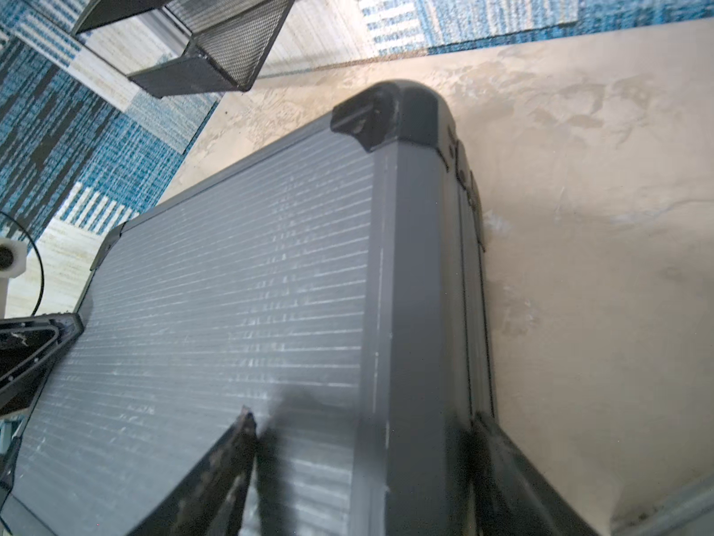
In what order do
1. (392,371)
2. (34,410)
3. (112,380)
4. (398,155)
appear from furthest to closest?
(34,410), (112,380), (398,155), (392,371)

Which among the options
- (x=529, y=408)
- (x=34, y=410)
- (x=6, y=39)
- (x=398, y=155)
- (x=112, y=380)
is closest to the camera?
(x=398, y=155)

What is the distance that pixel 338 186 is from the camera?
0.12 meters

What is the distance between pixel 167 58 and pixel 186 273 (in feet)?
2.00

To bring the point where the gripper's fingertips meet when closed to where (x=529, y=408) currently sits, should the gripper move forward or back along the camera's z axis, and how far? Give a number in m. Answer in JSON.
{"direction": "forward", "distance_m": 0.047}

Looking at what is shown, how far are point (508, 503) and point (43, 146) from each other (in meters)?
0.74

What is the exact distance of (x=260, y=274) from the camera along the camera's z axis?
13.7cm

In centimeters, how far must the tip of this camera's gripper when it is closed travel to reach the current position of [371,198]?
7.5

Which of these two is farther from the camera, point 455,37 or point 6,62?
point 6,62

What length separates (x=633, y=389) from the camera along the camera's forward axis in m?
0.12

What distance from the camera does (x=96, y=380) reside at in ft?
0.66

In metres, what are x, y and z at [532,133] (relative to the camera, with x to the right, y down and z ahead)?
(0.115, -0.082, 0.195)

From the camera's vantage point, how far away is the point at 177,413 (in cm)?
13.6

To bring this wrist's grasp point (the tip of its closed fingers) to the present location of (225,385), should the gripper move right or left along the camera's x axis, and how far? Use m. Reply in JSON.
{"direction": "left", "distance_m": 0.056}

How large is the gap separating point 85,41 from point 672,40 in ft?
2.45

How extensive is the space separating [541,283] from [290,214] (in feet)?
0.44

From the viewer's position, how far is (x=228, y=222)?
0.17m

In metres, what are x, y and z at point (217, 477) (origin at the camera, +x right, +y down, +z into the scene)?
(-0.032, 0.044, 0.070)

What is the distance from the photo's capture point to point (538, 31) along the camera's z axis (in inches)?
9.29

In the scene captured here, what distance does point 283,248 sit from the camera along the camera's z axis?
133 mm

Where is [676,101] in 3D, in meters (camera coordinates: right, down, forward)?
(0.170, -0.083, 0.155)

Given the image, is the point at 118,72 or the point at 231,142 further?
the point at 118,72

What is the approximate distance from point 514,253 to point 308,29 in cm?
36.4

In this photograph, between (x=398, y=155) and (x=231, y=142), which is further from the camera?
(x=231, y=142)

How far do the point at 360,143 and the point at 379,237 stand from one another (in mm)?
46

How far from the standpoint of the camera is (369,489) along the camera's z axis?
0.07m

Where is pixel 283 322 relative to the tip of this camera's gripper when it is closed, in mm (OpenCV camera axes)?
(-31, -30, 23)
